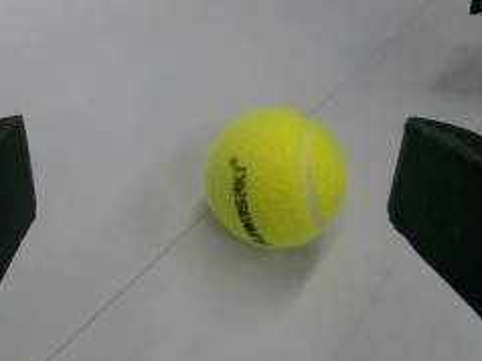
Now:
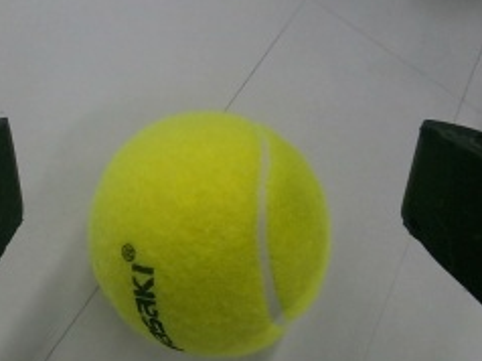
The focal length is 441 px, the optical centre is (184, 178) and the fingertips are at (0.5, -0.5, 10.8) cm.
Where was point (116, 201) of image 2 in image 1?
[227, 139]
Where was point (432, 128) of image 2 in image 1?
[416, 126]
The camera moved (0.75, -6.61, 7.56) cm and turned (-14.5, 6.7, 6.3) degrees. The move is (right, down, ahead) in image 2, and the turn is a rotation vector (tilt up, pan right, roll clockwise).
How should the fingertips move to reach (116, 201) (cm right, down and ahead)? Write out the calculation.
In image 1: (227, 139)
Lens distortion: small
Corrected for the turn = (227, 139) rotated by (14.5, -6.7, -6.3) degrees = (165, 20)
Disparity in y = 20 − 201 = -181 px
Pixels from centre = 20 − 178 = -158 px
Depth = (focal length × move down − pixels from centre × move ahead) ÷ disparity = (441 × (-6.61) − (-158) × 7.56) ÷ (-181) = (-2915.01 − (-1194.48)) ÷ (-181) = -1720.53 ÷ (-181) = 9.5 cm
Right of the camera = (x − centre x) × depth ÷ focal length = (116 − 184) × 9.5 ÷ 441 = -1.5 cm
Down from the camera = (y − centre y) × depth ÷ focal length = (201 − 178) × 9.5 ÷ 441 = 0.5 cm
From the fingertips = (right, down, depth) − fingertips = (-1.5, 0.5, 9.5) − (0.5, -0.5, 10.8) = (-2.0, 1.0, -1.3) cm
Would the fingertips close on that exact spot? yes
